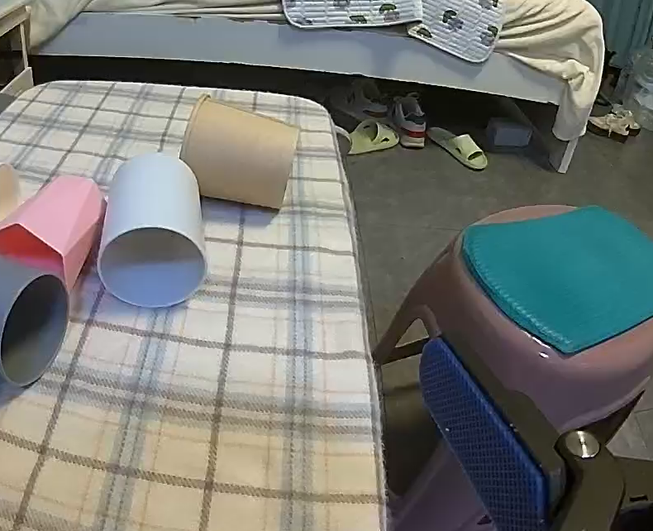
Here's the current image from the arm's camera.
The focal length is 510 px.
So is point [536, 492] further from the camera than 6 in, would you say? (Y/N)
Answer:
N
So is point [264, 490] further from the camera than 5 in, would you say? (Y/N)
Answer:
Y
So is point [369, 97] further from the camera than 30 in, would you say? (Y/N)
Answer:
Y
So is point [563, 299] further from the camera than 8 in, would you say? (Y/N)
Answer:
Y
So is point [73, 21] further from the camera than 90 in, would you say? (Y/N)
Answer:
N
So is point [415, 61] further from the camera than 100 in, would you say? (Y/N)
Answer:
N
